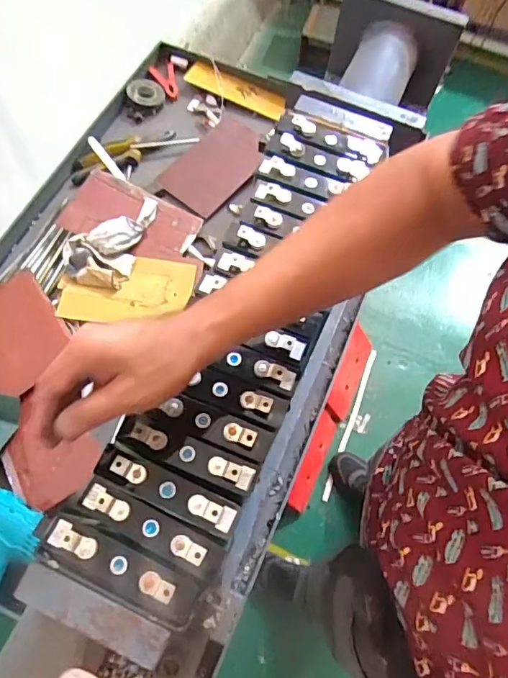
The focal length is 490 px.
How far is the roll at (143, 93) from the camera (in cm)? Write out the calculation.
Edges: (125, 92), (164, 93)
Physical span across the line of sight ≈ 8.0 cm
Span in pixels = √((164 − 125)² + (93 − 92)²) = 39 px
Distance from the camera = focal length × physical span / span in pixels = 490 × 8.0 / 39 = 100.5 cm
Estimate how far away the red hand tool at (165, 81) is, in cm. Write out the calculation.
Edges: (167, 62), (177, 98)
Physical span across the line of sight ≈ 7.9 cm
Span in pixels = √((177 − 167)² + (98 − 62)²) = 37 px
Distance from the camera = focal length × physical span / span in pixels = 490 × 7.9 / 37 = 104.6 cm
